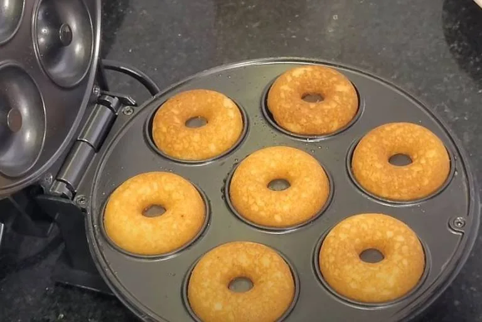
### Seen from the camera, which is farther off, point x=157, y=114 or the baked mini donut at x=366, y=273?
point x=157, y=114

### Please compute the straight-line distance between the baked mini donut at x=366, y=273 and point x=157, y=114. Give it in millimetres. No need to be exact. Just the number.
156

### How far away does point x=378, y=103 sit from the point where this was shot, in millimetres? No need to be exact. Just the number.
538

### I'd like to know the distance between point x=378, y=103 and point x=16, y=207. Give it in millimetres. No need to be exact. Just the number.
208

### Has point x=2, y=190 got more than 200 millimetres of space between it and the camera?
Yes

### Distance of point x=16, y=207 from the lens, in millimetres? No need to be exact. Just the number.
517

